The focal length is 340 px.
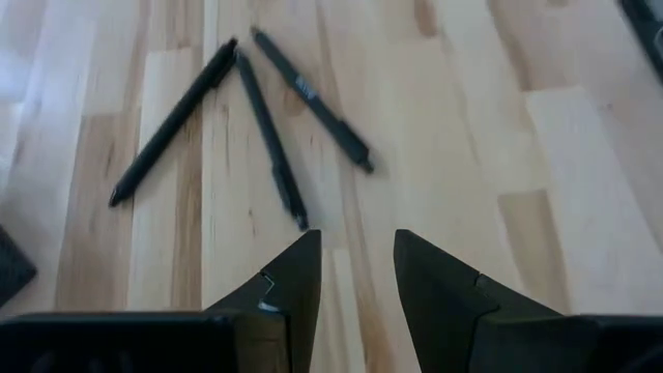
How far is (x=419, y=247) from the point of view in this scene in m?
0.090

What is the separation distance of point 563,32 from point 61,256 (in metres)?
0.379

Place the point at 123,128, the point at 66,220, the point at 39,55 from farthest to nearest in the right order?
1. the point at 39,55
2. the point at 123,128
3. the point at 66,220

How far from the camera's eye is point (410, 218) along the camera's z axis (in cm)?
20.7

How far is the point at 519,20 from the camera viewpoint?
0.254m

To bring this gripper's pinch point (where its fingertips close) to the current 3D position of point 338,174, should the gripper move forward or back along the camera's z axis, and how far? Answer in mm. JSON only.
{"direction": "forward", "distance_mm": 108}

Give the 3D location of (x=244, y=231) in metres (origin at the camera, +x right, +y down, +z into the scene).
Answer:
(-0.055, 0.026, 0.208)

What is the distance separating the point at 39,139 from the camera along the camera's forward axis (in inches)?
9.26

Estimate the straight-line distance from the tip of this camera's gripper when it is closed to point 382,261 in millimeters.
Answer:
94

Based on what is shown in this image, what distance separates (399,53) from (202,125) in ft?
0.498

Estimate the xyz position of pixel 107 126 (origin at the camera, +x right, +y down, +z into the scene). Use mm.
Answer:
(-161, -45, 237)

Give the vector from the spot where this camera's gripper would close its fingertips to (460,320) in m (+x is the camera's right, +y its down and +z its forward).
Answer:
(0.014, 0.006, -0.046)

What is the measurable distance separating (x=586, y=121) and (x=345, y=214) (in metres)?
0.175

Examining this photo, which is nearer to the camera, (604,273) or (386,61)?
(604,273)

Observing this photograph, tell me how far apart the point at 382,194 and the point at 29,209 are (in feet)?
0.757

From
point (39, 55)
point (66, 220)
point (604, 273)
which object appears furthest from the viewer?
point (39, 55)

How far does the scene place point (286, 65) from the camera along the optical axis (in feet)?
0.785

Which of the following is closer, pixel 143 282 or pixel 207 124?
pixel 143 282

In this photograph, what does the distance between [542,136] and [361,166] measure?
0.123 m

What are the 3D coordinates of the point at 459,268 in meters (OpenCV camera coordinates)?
(0.029, 0.018, 0.076)

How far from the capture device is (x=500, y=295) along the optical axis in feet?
0.211

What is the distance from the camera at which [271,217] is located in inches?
8.28

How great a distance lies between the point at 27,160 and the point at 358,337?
252 millimetres

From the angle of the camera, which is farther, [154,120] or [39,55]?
[39,55]

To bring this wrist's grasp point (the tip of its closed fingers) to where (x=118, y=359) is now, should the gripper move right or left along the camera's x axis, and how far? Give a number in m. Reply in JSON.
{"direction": "left", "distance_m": 0.033}

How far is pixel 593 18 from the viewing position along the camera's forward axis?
0.251 meters

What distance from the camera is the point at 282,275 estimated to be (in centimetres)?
7.2
